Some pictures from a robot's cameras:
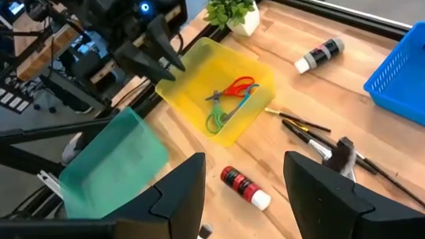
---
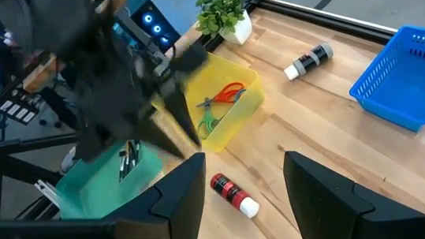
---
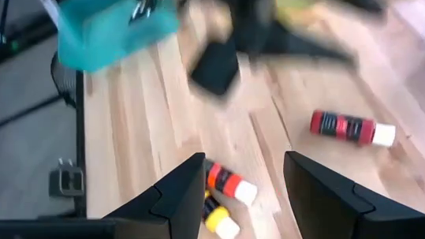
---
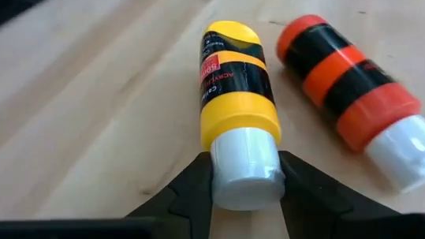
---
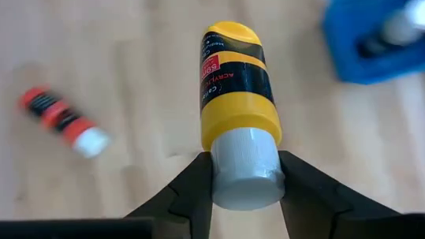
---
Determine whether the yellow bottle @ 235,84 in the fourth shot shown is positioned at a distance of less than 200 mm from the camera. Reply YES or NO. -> YES
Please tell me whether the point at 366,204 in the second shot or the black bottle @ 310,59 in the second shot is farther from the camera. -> black bottle @ 310,59 in the second shot
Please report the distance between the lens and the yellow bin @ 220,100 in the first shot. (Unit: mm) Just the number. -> 611
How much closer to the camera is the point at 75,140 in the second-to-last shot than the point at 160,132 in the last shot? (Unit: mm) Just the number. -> 177
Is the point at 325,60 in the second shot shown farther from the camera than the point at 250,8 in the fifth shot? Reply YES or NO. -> YES
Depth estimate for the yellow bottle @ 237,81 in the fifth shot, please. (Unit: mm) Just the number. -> 109
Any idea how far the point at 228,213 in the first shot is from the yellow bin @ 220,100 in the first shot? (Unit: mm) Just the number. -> 262
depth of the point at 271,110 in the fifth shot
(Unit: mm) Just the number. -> 107
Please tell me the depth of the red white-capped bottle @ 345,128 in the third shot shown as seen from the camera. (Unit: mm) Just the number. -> 321
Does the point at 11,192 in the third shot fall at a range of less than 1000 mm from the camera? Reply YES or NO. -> NO
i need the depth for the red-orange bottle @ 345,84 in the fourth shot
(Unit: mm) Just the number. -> 114
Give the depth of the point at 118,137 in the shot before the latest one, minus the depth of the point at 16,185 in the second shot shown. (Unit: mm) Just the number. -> -2698
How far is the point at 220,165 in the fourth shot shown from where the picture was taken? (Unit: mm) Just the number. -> 93
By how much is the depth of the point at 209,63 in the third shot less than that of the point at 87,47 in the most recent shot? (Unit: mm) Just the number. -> 156
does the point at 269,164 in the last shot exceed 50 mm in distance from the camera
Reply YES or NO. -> YES
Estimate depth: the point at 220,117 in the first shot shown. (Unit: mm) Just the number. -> 580
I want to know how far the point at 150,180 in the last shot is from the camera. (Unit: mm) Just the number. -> 313
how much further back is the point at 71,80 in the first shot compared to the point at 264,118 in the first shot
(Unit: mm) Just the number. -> 1090
